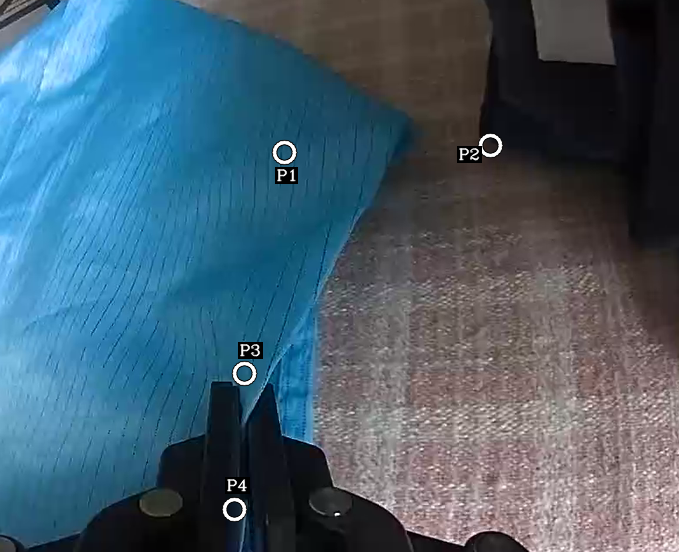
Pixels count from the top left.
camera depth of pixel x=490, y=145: 18.3 centimeters
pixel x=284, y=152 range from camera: 20.0 centimeters
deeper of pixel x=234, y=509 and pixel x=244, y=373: Pixel x=244, y=373
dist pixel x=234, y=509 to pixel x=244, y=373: 7.5 centimeters
